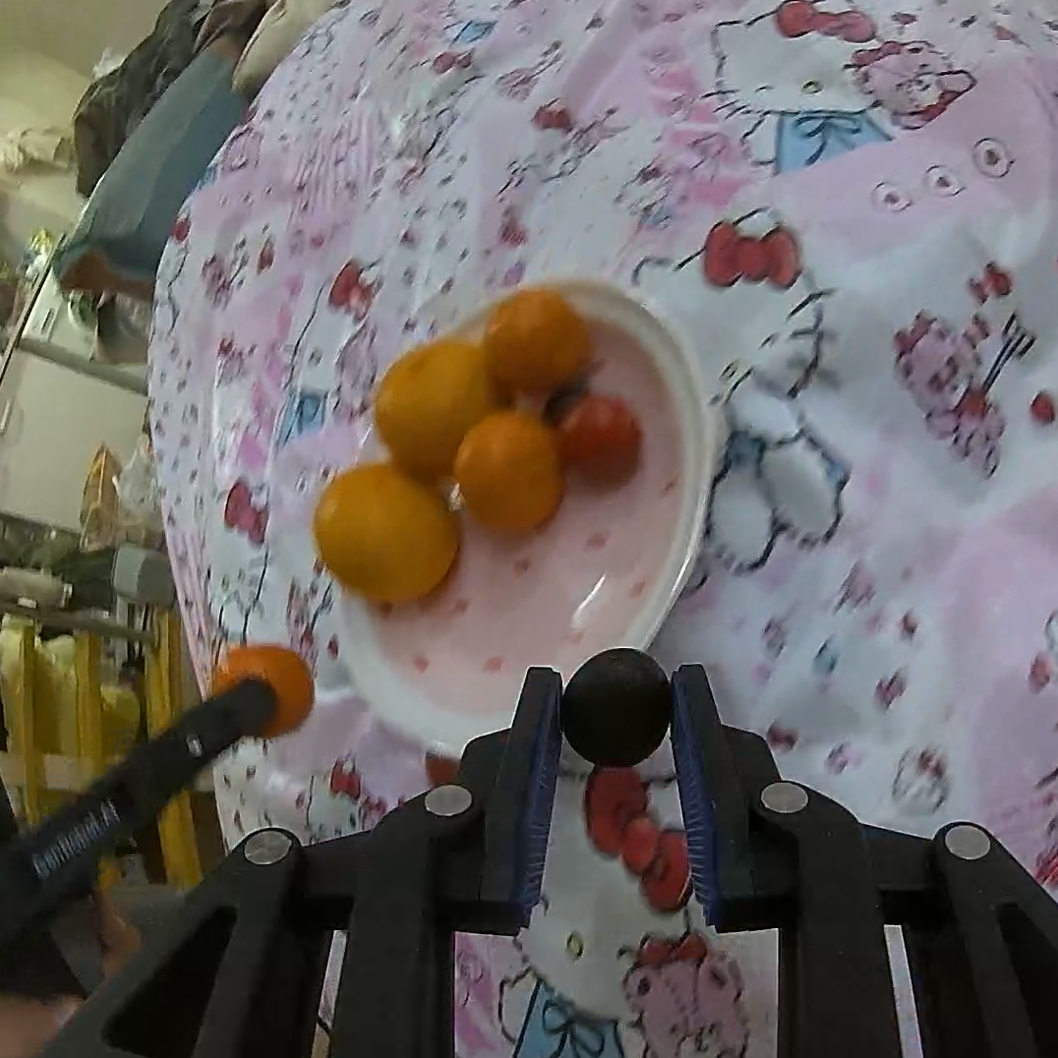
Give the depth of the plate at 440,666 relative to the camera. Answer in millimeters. About 245 millimeters.
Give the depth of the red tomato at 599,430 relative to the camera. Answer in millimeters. About 212 millimeters.
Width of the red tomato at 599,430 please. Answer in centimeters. About 3.2 centimeters.
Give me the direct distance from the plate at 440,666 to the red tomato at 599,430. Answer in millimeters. About 119 millimeters.
